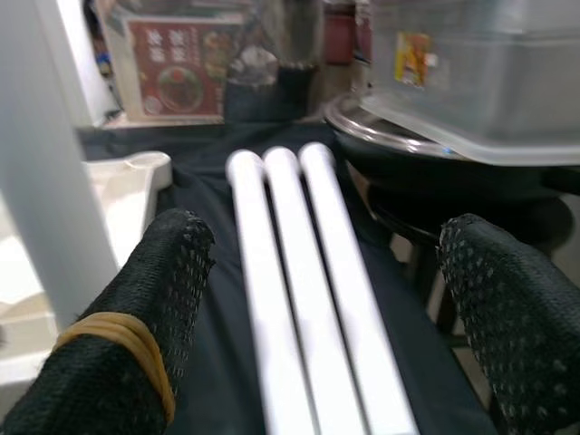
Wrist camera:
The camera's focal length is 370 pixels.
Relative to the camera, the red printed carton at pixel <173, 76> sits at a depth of 0.688 metres.
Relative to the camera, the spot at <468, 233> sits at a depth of 0.088 metres.
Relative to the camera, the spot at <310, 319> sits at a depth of 0.282 metres.
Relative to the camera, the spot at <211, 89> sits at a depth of 0.703 metres.
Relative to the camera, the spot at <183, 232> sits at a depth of 0.083 metres.
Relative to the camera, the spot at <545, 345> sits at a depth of 0.062 metres.
